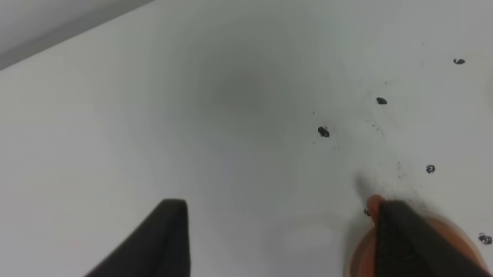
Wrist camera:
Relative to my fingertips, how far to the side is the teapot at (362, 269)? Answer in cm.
Roughly 6.6 cm to the right.

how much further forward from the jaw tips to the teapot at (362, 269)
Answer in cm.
Looks like 20.3 cm.

